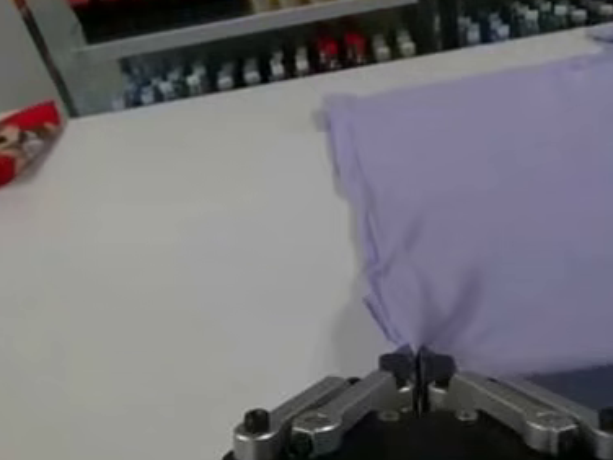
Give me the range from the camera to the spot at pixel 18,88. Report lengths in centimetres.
Roughly 213.0cm from the viewpoint.
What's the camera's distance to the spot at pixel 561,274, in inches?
About 12.2in.
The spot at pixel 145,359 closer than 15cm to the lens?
no
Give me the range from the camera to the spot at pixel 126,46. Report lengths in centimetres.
That's 141.3cm.
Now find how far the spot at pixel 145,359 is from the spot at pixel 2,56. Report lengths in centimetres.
Approximately 209.1cm.
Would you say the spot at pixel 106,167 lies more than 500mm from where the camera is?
yes
